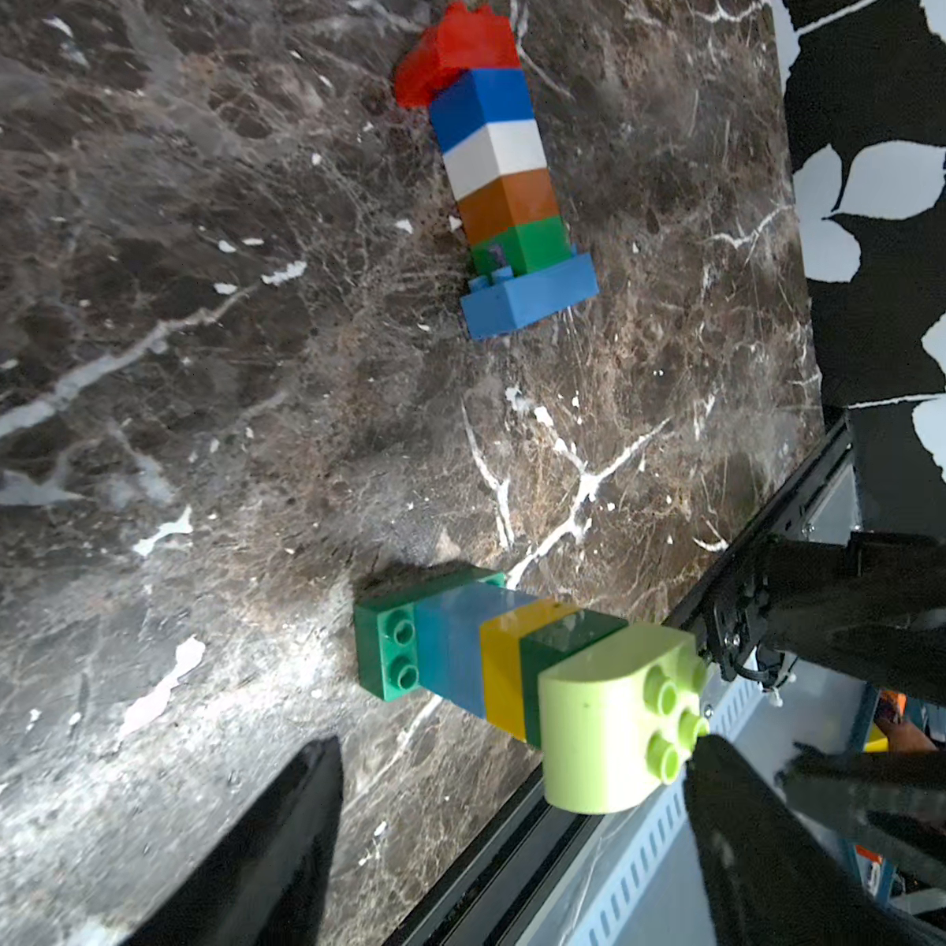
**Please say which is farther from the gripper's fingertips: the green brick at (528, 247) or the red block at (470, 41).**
red block

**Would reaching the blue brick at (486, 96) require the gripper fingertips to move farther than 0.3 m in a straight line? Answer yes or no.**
no

